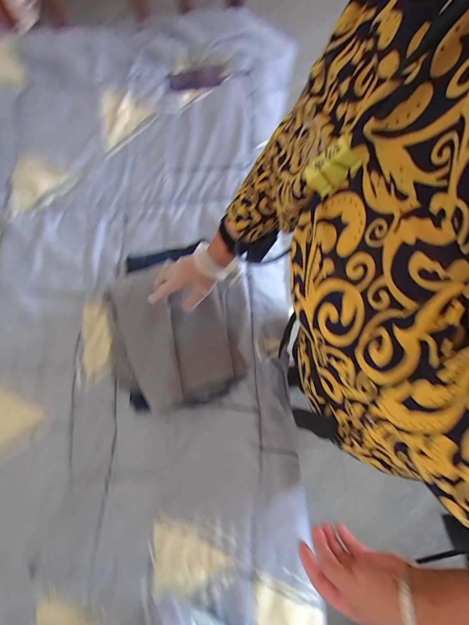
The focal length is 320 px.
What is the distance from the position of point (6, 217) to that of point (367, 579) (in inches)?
38.24

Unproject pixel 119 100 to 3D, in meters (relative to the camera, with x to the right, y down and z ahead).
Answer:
(-0.317, -0.582, 0.875)

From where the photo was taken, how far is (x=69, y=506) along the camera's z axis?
0.653 m

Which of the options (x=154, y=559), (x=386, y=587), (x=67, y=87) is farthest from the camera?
(x=67, y=87)

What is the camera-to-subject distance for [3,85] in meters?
0.867

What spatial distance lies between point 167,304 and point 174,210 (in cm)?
28.8

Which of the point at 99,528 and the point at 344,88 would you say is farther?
the point at 99,528

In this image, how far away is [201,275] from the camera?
1.848 feet

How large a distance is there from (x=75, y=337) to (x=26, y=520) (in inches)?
14.96

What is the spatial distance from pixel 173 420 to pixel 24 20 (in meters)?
1.976

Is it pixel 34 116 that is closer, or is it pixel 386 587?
pixel 386 587

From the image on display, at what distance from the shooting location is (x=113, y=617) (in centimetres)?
58.5

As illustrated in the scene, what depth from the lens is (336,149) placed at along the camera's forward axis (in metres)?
0.206

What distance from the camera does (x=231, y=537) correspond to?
0.620 m

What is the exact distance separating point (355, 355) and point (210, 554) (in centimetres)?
60.1

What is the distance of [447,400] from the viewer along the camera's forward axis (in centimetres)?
18.0

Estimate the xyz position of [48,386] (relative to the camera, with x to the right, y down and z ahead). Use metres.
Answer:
(-0.407, 0.161, 0.696)

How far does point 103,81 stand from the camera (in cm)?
87.4

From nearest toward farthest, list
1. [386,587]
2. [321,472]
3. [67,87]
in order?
1. [386,587]
2. [67,87]
3. [321,472]

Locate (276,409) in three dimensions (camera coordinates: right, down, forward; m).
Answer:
(0.092, 0.211, 0.692)

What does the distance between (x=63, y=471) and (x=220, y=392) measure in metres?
0.370

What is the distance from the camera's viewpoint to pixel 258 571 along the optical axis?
60.1cm
